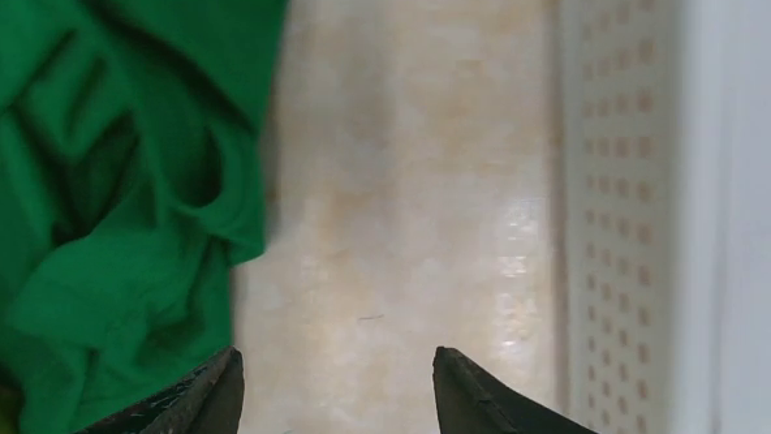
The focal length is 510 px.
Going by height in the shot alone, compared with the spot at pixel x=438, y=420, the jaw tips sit higher.
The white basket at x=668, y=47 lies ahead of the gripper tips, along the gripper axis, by 5.2in.
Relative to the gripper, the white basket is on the right.
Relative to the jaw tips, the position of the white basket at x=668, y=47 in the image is higher.
